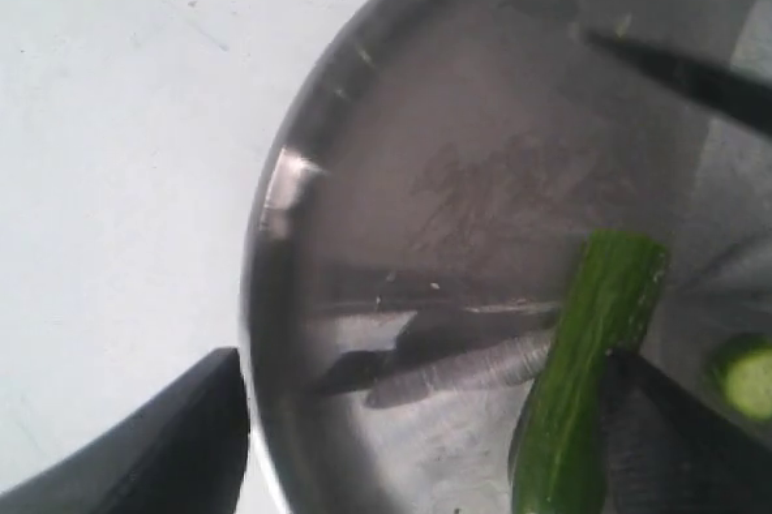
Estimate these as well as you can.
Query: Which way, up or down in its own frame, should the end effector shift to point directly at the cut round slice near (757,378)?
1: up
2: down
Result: 2
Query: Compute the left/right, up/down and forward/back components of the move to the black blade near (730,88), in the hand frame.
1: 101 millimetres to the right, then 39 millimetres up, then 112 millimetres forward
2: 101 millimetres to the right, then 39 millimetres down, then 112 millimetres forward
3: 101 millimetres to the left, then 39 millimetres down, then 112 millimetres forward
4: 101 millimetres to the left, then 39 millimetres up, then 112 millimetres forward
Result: 1
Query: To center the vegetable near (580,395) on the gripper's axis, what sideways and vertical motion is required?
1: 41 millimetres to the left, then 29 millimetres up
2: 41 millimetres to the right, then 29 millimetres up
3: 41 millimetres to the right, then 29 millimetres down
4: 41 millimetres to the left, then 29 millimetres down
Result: 3
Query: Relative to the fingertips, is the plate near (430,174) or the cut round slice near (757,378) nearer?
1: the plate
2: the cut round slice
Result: 1
